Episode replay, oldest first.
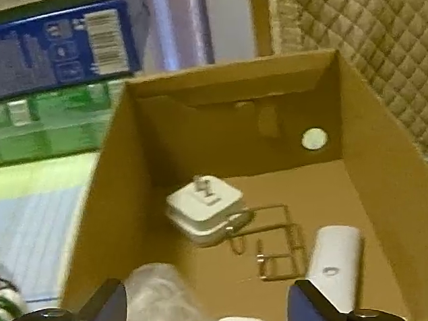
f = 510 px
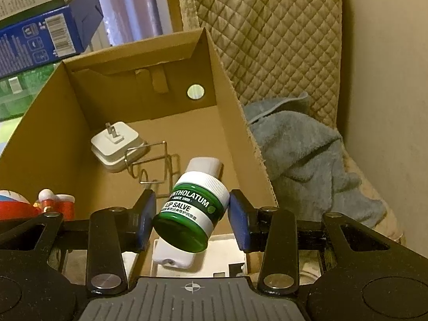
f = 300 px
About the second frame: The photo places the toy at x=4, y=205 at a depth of 13.3 centimeters.
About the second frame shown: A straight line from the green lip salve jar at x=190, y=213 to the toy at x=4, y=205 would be 10.3 centimeters long.
